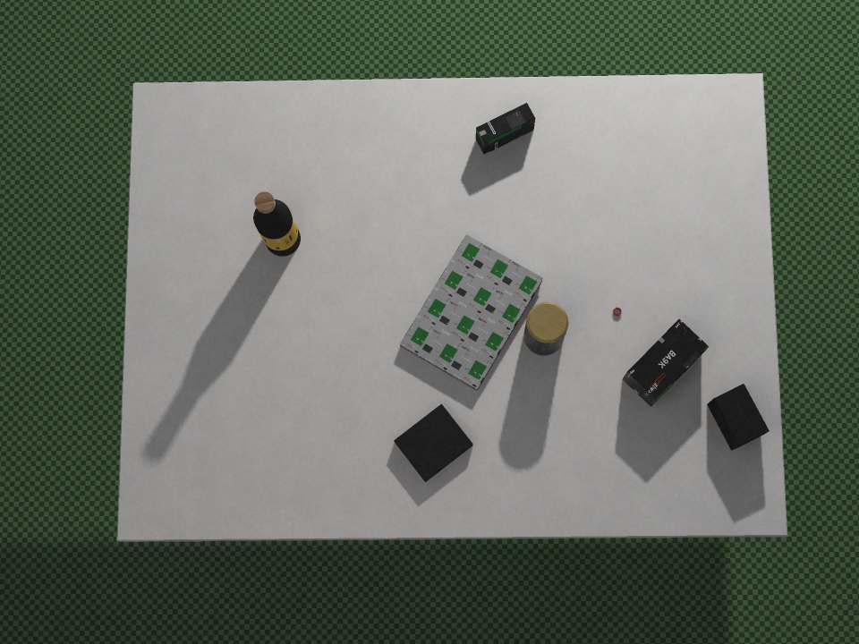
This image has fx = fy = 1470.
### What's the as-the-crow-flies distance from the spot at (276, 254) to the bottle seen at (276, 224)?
0.5 feet

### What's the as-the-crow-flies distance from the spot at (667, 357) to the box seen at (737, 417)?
0.5 feet

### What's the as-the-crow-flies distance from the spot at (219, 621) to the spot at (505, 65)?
4.6 feet

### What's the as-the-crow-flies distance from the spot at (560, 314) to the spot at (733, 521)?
1.4 feet

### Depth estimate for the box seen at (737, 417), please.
7.6 feet

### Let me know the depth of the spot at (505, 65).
11.1 feet

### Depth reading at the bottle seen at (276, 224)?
7.5 feet

